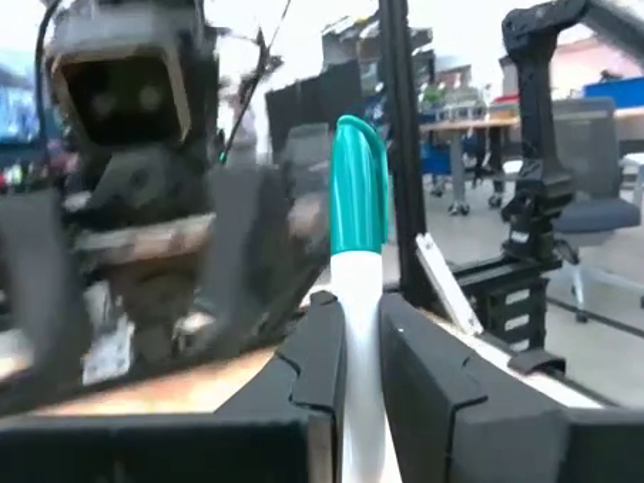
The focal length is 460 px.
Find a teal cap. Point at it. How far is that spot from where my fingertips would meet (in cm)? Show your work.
Where the fingertips would meet: pixel (354, 312), depth ~ 11.0 cm
Teal cap: pixel (359, 178), depth ~ 11.3 cm
Forward = object depth - fingertip depth = 11.3 - 11.0 = 0.3 cm
Right of the fingertips ~ 0.2 cm
Down from the fingertips ~ -3.2 cm
Straight-line distance = sqrt(forward**2 + right**2 + down**2) = sqrt(0.3**2 + 0.2**2 + (-3.2)**2) = 3.2 cm
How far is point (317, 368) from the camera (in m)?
0.07
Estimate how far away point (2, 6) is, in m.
1.06
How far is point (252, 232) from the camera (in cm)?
17.0
